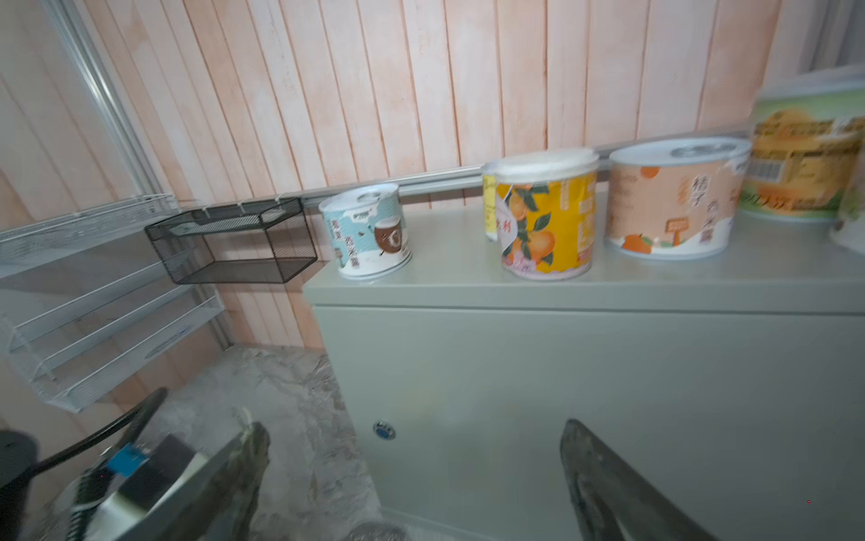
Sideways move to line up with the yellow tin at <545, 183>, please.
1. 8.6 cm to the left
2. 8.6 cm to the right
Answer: 2.
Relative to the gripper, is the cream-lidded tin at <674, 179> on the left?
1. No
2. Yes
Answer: 1.
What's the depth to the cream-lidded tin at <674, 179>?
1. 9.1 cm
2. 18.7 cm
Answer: 2.
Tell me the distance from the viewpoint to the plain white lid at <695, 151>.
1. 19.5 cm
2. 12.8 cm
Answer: 1.
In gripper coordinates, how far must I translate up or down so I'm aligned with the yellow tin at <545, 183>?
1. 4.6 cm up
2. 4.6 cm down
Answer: 1.
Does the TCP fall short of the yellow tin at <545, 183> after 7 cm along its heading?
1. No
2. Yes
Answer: 2.
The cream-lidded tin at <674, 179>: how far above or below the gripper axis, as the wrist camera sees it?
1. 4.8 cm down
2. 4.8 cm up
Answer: 2.
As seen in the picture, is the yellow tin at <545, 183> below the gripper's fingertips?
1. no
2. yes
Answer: 1.
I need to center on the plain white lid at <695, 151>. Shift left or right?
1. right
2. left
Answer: 1.
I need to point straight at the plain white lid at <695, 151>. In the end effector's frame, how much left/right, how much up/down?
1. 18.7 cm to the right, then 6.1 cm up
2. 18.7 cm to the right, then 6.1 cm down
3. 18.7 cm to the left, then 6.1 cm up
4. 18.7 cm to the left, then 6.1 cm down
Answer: 1.
